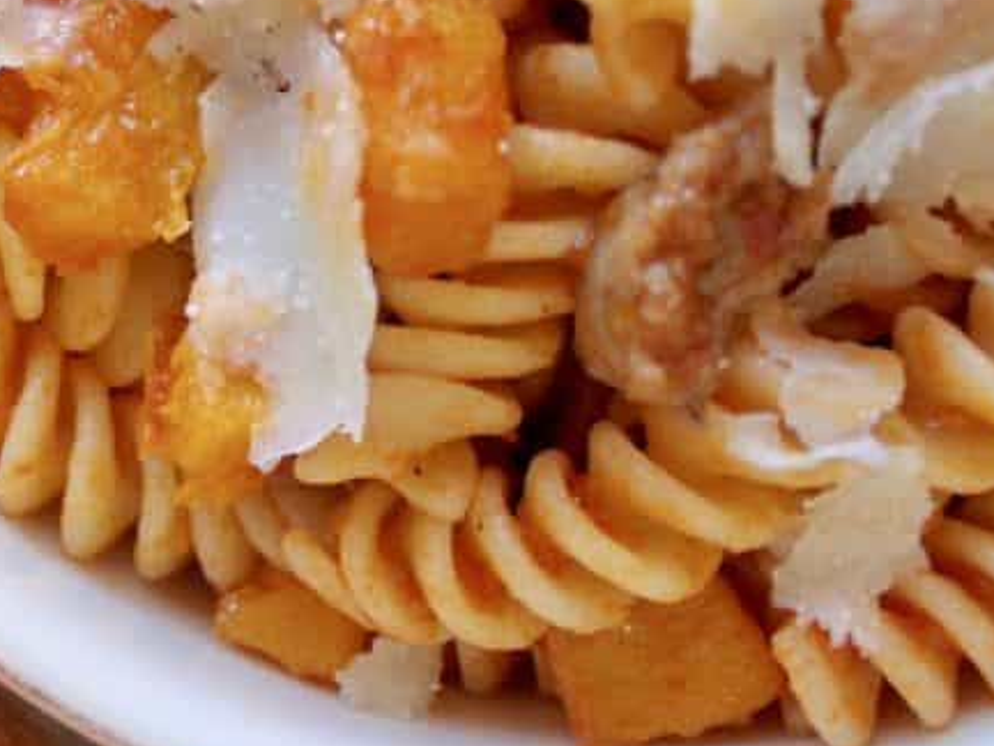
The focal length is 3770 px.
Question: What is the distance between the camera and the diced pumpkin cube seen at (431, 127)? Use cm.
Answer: approximately 29 centimeters

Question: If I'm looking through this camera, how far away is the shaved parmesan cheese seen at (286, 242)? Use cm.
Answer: approximately 30 centimeters

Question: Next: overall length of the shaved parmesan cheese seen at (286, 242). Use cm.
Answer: approximately 3 centimeters

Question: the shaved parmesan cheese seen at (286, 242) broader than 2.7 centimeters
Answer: no

